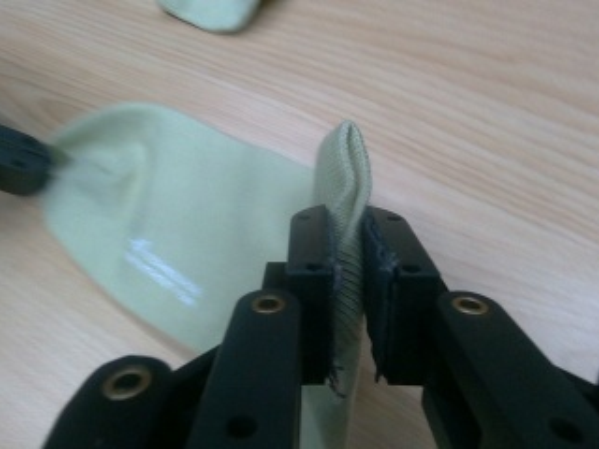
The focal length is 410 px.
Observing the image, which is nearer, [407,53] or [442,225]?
[442,225]

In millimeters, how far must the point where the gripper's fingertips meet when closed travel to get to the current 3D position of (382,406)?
58

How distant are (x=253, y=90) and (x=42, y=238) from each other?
11.8cm

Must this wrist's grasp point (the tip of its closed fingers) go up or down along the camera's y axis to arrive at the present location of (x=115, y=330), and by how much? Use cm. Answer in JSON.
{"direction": "down", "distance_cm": 3.3}

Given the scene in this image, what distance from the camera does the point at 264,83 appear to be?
0.206 meters

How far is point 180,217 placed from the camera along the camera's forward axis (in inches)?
6.79

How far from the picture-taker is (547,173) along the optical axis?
0.166 m

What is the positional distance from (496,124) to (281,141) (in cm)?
9.7

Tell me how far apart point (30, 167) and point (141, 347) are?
93mm

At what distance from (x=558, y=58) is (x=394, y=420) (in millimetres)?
185

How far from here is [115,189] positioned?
18.3 cm

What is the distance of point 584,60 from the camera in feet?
0.633

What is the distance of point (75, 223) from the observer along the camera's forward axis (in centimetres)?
17.6

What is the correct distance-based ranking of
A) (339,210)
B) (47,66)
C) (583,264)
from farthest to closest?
1. (47,66)
2. (583,264)
3. (339,210)

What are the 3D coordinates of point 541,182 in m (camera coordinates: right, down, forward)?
(0.099, -0.017, 0.164)

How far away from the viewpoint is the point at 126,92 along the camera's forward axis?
8.38 inches

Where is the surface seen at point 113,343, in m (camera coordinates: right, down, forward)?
(-0.068, 0.044, 0.150)

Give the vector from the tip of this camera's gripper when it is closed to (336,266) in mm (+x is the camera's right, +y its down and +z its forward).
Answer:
(-2, 3, -23)

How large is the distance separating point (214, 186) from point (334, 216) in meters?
0.081

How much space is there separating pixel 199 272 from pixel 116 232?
1.67 inches

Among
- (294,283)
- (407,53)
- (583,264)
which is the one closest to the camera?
(294,283)

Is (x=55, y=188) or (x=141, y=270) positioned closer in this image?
(x=141, y=270)

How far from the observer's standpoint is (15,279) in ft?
0.546

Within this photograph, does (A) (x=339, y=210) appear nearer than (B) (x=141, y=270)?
Yes

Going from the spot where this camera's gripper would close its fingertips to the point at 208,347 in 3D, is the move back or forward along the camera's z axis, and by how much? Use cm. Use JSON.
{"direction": "forward", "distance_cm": 3.2}

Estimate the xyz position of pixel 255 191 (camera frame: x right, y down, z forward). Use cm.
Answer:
(-1.9, -1.4, 17.5)

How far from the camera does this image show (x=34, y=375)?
0.482ft
